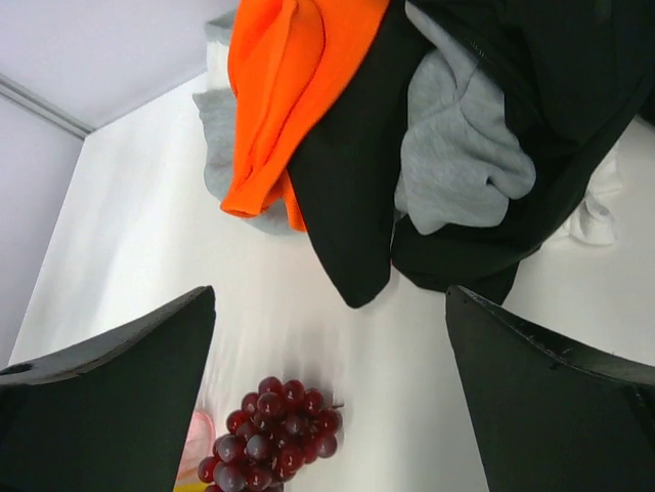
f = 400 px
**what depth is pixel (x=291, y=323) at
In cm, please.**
41.4 centimetres

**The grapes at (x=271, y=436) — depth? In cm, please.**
32.5 centimetres

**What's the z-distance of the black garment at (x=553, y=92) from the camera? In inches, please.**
7.0 inches

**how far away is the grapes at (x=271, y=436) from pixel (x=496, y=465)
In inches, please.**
10.1 inches

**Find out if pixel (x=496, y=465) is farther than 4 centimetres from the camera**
Yes

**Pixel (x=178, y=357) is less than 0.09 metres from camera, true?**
No

